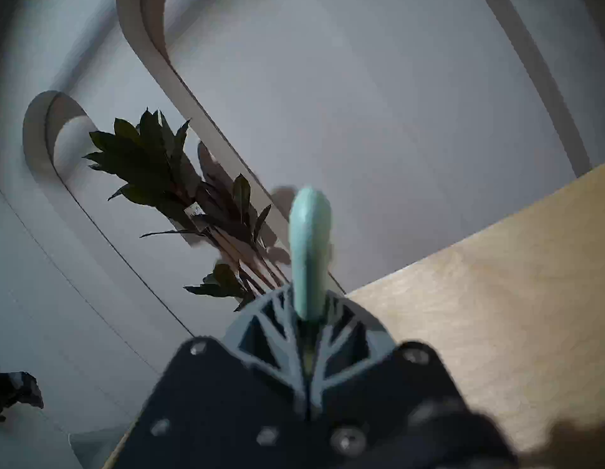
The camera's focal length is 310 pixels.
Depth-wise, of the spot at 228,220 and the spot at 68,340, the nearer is the spot at 228,220.
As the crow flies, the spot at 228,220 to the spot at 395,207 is 0.84 metres.
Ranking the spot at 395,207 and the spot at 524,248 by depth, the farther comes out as the spot at 395,207.
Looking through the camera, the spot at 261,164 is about 1.62 metres away.
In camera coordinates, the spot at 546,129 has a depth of 1.05 metres.
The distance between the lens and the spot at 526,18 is 1.01 metres.
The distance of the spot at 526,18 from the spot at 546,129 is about 0.49 metres.
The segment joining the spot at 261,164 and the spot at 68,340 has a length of 1.89 metres.
